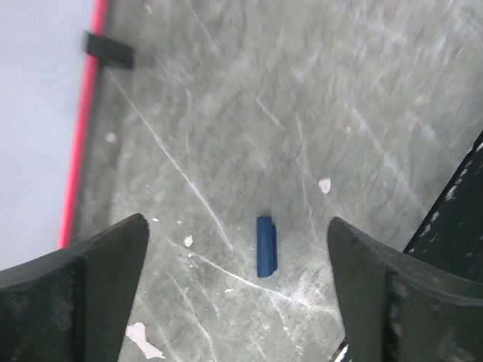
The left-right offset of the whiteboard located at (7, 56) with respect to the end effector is 13 centimeters to the left.
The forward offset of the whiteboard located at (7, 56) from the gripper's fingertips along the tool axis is 8 centimeters.
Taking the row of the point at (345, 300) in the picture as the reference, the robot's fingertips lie above it.
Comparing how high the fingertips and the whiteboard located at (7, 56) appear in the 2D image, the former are lower.
